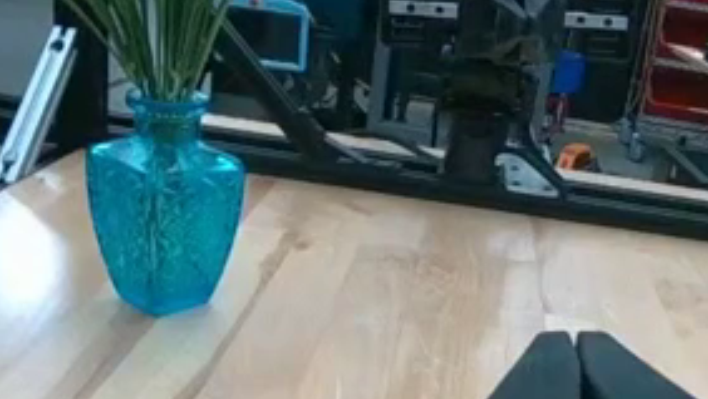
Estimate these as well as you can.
The camera sees point (475, 101) at a depth of 0.728m.
The range from the camera to point (217, 390) is 0.433m.
The estimated depth of point (99, 332) from the camera is 0.482m.
The estimated depth of point (189, 340) from the camera is 0.480m.
